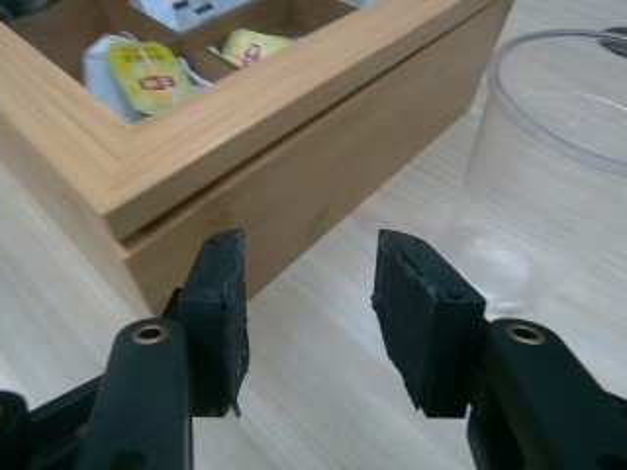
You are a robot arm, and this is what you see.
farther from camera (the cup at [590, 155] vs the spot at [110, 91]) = The spot at [110, 91].
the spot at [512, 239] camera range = 16 cm.
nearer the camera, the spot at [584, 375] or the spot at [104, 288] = The spot at [584, 375].
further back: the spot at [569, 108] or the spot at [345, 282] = The spot at [345, 282].
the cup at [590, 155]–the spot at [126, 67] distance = 15 cm.
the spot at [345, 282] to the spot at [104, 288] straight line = 11 cm.
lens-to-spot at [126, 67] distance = 15 cm.
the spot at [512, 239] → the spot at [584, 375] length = 10 cm.
